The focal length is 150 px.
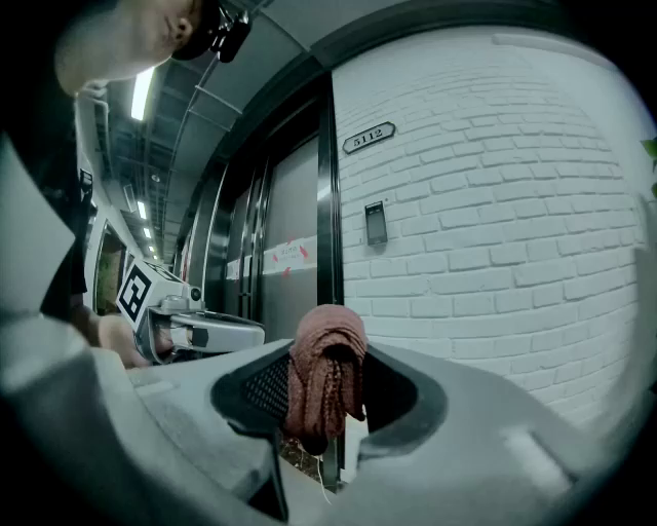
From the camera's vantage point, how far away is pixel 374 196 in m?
0.563

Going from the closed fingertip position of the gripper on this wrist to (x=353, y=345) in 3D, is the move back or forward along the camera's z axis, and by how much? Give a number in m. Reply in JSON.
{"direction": "back", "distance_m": 0.027}

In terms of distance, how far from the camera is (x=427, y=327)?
401 mm

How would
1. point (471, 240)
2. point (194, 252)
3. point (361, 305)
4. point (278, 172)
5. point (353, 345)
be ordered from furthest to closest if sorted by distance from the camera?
point (194, 252) > point (278, 172) > point (361, 305) > point (471, 240) > point (353, 345)

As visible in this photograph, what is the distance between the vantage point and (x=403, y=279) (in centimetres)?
46.5

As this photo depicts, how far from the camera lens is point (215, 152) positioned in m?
1.691

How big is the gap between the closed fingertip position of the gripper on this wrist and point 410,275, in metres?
0.434

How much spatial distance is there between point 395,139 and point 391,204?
327 mm

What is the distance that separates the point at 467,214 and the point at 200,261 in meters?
2.599

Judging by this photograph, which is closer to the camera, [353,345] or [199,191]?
[353,345]

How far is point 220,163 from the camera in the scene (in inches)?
80.64

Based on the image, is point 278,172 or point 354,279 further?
point 278,172

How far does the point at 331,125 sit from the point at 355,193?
1.757 feet

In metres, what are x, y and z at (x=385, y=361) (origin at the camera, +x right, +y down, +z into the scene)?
(0.029, 0.052, 0.072)

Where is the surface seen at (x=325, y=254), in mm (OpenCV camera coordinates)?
(-17, -33, 600)

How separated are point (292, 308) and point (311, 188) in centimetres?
83.9

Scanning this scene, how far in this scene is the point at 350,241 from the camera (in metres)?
0.595

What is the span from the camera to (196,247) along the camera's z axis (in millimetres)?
1771

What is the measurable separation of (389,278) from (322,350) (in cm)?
46.2

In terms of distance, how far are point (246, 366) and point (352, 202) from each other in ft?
2.103

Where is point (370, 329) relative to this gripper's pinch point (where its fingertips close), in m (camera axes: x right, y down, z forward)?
(0.143, 0.175, 0.396)

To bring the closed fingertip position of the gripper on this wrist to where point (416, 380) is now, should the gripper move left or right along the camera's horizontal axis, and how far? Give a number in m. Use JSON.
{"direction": "right", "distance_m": 0.043}

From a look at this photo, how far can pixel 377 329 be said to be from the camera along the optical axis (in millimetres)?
488

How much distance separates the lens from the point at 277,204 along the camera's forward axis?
4.171 ft

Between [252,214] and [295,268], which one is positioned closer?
[295,268]

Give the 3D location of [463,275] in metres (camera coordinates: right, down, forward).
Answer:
(0.380, 0.037, 0.364)

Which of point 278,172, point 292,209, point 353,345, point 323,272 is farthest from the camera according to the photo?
point 278,172
